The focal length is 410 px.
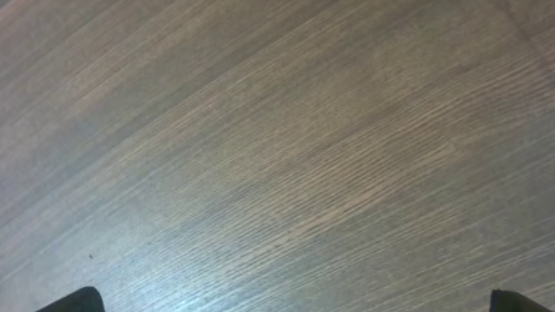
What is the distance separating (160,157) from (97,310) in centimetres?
25.9

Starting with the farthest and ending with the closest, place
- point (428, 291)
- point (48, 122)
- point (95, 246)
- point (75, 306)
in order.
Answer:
point (48, 122) > point (95, 246) > point (428, 291) > point (75, 306)

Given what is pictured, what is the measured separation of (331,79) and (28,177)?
0.990 feet

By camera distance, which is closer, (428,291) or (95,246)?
(428,291)

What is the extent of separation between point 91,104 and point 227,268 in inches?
8.09

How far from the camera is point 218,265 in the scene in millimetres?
305

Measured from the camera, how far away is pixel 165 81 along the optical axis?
14.12 inches

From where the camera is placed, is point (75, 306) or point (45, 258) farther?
point (45, 258)

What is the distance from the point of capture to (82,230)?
0.359m

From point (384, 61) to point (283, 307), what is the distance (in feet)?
0.619

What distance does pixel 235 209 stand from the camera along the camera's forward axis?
12.18 inches

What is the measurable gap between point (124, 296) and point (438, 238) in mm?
246

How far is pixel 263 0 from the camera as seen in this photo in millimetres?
338

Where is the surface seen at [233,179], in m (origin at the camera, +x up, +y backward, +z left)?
(-0.018, -0.315, 0.033)

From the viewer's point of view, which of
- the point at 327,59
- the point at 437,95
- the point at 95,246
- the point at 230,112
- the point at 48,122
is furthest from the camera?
the point at 48,122

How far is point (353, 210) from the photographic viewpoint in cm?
27.6

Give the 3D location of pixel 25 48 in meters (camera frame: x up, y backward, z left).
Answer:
(0.112, -0.434, 0.260)

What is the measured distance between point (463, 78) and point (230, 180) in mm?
184

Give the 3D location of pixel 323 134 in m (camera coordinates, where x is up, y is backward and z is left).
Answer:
(0.016, -0.295, -0.034)

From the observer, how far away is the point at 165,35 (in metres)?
0.369

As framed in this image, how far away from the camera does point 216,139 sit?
1.075 ft

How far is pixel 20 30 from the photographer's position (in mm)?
442

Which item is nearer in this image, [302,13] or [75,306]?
[75,306]
